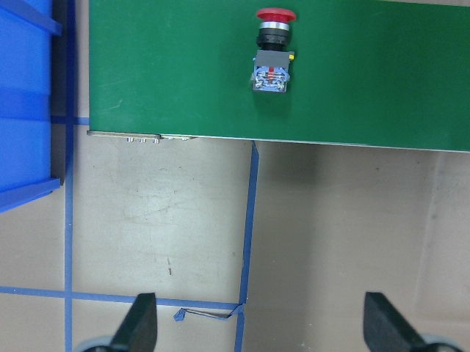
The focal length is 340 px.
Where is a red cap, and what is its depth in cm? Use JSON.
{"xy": [269, 14], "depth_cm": 33.7}
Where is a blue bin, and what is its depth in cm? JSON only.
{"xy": [28, 27], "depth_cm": 36.2}
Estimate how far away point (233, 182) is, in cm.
44.8
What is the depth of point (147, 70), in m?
0.36
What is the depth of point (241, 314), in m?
0.47
